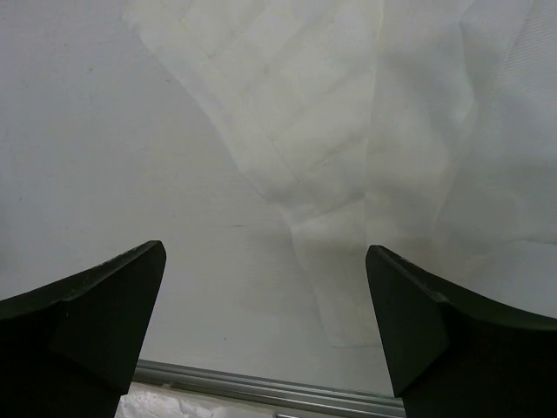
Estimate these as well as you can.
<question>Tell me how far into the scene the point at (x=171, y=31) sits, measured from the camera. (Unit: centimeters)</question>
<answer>25.5</answer>
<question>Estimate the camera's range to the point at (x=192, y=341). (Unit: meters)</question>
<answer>0.345</answer>
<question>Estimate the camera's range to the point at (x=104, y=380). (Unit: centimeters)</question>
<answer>10.2</answer>
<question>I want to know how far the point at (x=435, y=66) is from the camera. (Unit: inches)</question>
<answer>8.2</answer>
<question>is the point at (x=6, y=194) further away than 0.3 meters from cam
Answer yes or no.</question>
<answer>Yes.</answer>
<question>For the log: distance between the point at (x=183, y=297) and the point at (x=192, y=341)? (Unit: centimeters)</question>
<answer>5.1</answer>
